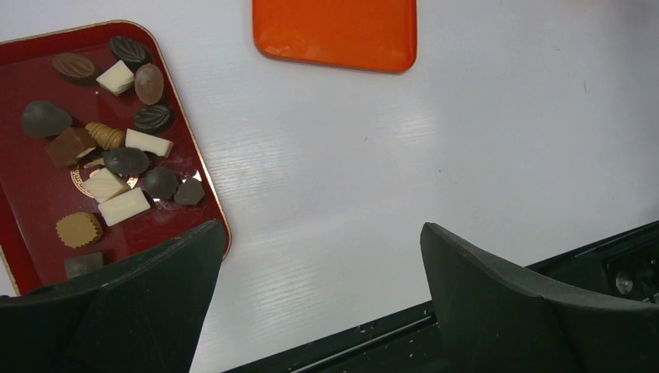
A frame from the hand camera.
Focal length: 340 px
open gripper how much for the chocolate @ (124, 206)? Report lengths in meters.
around 0.021 meters
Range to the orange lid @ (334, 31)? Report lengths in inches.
around 14.7 inches
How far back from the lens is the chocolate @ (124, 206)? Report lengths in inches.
around 11.4 inches
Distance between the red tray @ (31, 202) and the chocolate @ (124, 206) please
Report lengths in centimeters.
around 7.7 centimeters
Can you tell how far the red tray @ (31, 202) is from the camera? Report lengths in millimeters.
around 283 millimeters
